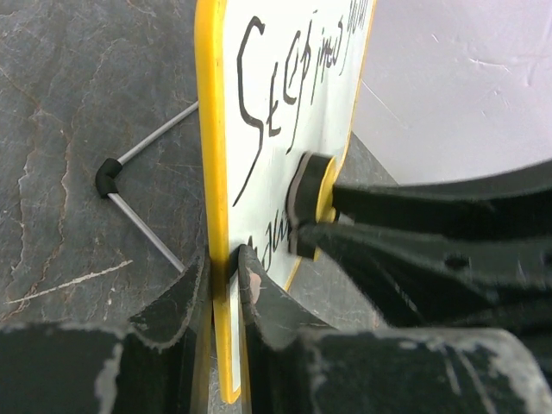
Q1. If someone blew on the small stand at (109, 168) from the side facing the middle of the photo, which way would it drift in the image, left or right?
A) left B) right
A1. A

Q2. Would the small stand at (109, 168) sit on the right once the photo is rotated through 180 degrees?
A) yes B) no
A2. A

